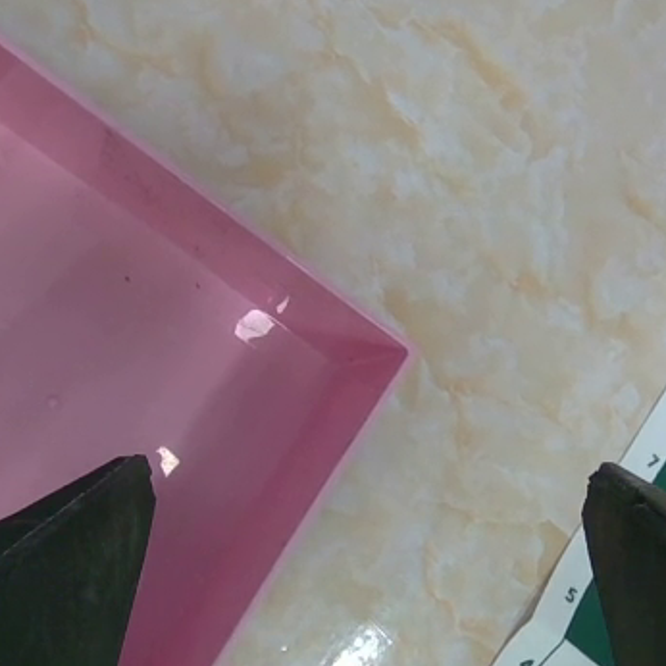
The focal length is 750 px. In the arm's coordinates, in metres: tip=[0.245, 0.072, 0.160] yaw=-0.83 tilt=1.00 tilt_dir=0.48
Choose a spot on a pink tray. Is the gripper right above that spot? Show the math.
Pink tray: at (22, 307)
Where the gripper would land: (226, 467)
Gap right in the picture ≈ -0.073 m
Gap up in the picture ≈ 0.057 m
Picture right, in the arm's axes = (cos(yaw), sin(yaw)) = (cos(-0.83), sin(-0.83)) = (0.675, -0.738)
Picture up, in the arm's axes = (-sin(yaw), cos(yaw)) = (0.738, 0.675)
Move = gap right × picture right + gap up × picture up = -0.073 × (0.675, -0.738) + 0.057 × (0.738, 0.675) = (-0.007, 0.092) m
New position = tip + move = (0.245, 0.072) + (-0.007, 0.092) = (0.238, 0.164) m
Distance to move = √((-0.007)² + 0.092²) = 0.092 m
Lined up (within 0.02 m)? 0.092 ≥ 0.02, so no
